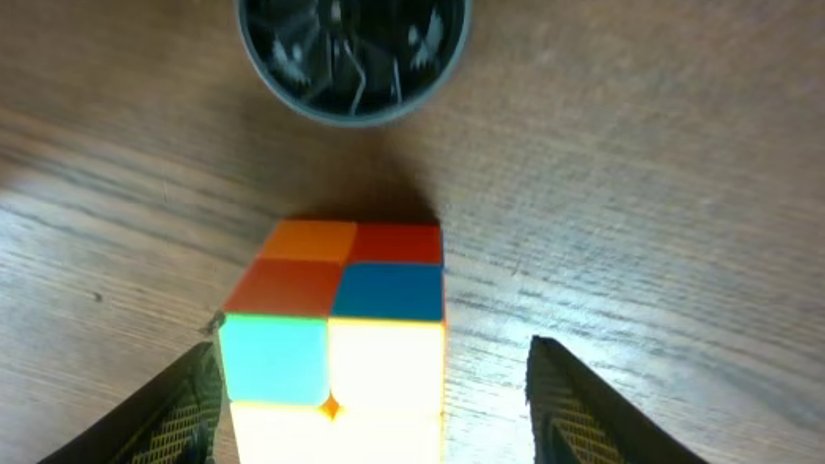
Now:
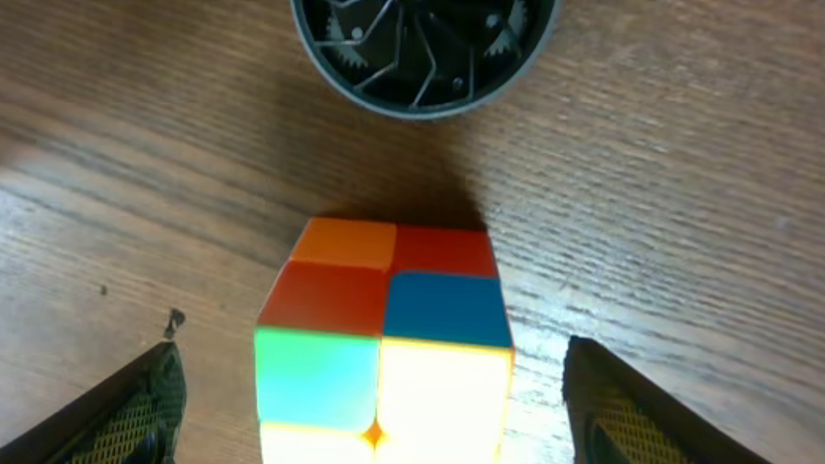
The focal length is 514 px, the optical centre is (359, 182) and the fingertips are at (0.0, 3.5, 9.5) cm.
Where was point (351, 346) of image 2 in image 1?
[307, 328]
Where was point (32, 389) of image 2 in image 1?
[38, 395]
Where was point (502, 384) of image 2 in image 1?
[437, 353]
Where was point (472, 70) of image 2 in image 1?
[398, 79]
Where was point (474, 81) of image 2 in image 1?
[400, 89]
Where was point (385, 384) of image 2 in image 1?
[336, 359]
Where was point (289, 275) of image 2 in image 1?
[256, 269]
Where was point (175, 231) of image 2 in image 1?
[160, 239]
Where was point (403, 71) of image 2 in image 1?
[337, 84]
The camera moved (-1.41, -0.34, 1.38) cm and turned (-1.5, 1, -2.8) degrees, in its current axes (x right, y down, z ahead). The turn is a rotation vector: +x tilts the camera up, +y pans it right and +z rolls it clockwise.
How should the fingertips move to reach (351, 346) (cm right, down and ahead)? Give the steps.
Same point in image 1: (307, 328)
Lens distortion: small
Corrected for the turn = (307, 328) rotated by (1.5, -1, 2.8) degrees = (292, 311)
Disparity in x = 292 - 351 = -59 px
Pixels from centre = 292 - 359 = -67 px
Depth = (focal length · move right - pixels from centre · move ahead) / disparity = (514 · (-1.41) - (-67) · 1.38) / (-59) = (-724.74 - (-92.46)) / (-59) = -632.28 / (-59) = 10.7 cm
Right of the camera = (x - centre x) · depth / focal length = (351 - 359) · 10.7 / 514 = -0.2 cm
Down from the camera = (y - centre y) · depth / focal length = (346 - 182) · 10.7 / 514 = 3.4 cm
Offset = (right, down, depth) - fingertips = (-0.2, 3.4, 10.7) - (0.0, 3.5, 9.5) = (-0.2, -0.1, 1.2) cm
Between the fingers? maybe
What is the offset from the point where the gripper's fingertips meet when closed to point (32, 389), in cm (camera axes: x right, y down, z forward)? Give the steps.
Same point in image 1: (38, 395)
Lens distortion: small
Corrected for the turn = (38, 395) rotated by (1.5, -1, 2.8) degrees = (19, 366)
Disparity in y = 366 - 389 = -23 px
Pixels from centre = 366 - 182 = 184 px
Depth = (focal length · move down - pixels from centre · move ahead) / disparity = (514 · (-0.34) - 184 · 1.38) / (-23) = (-174.76 - 253.92) / (-23) = -428.68 / (-23) = 18.6 cm
Right of the camera ≈ -12.0 cm
Down from the camera ≈ 7.6 cm
Offset = (right, down, depth) - fingertips = (-12.0, 7.6, 18.6) - (0.0, 3.5, 9.5) = (-12.0, 4.1, 9.1) cm
Between the fingers? no
